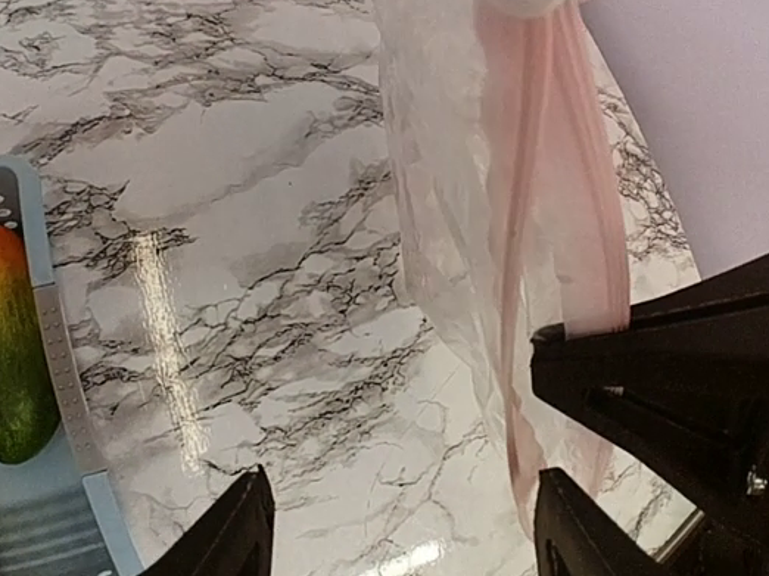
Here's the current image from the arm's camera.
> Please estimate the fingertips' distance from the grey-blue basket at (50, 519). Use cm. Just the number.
23.2
